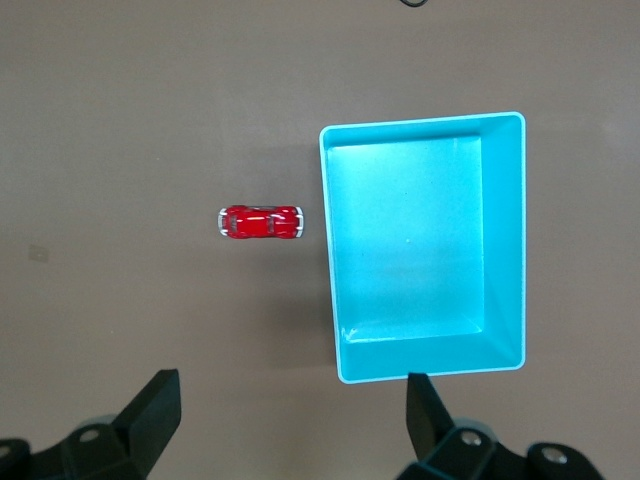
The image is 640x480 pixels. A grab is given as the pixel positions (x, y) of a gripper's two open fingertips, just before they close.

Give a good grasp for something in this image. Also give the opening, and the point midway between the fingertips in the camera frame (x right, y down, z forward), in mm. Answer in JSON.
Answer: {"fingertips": [[259, 243], [260, 201]], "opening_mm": 58, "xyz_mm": [-86, -26, 532]}

